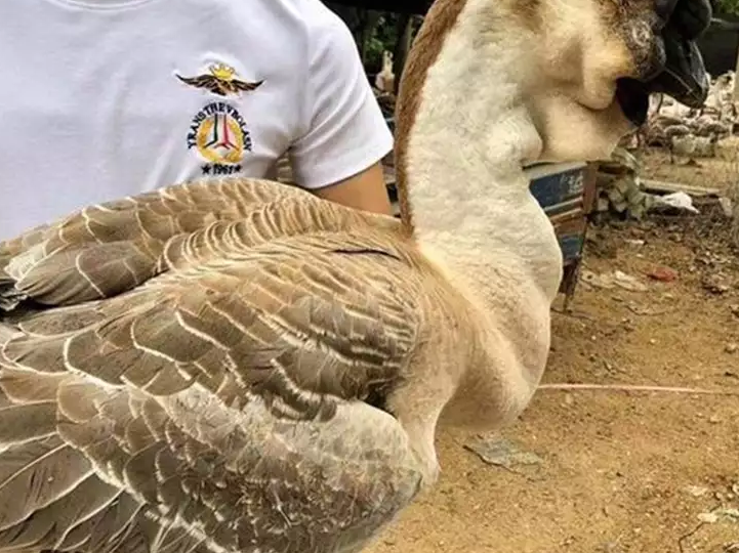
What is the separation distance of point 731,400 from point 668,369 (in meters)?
0.54

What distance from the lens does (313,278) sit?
1.27 metres

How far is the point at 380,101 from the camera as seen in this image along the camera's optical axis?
315 inches

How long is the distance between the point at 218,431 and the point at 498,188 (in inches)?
19.8

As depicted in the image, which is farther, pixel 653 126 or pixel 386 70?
pixel 653 126

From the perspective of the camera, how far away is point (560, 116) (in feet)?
4.57

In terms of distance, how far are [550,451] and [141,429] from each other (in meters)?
4.53

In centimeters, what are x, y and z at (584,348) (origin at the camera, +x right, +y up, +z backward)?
(143, -48, -688)

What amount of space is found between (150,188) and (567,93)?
0.62 meters

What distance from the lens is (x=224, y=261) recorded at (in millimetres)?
1283

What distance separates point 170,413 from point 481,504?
3.91 meters

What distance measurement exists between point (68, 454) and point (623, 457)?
4.67 metres

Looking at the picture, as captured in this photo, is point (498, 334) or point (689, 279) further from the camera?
point (689, 279)

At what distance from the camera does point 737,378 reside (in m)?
6.61

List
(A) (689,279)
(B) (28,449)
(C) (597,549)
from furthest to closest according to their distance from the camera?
(A) (689,279) > (C) (597,549) > (B) (28,449)

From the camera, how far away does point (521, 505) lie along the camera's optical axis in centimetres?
486

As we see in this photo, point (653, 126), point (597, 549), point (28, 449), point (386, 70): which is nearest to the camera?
point (28, 449)

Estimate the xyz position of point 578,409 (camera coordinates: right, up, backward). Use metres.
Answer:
(1.20, -0.76, -5.96)

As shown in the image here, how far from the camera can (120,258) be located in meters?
1.27

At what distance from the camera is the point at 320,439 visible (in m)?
1.21

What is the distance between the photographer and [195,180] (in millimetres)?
1456

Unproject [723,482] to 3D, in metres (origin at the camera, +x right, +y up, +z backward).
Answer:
(1.75, -1.02, -5.16)

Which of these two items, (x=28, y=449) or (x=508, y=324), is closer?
(x=28, y=449)
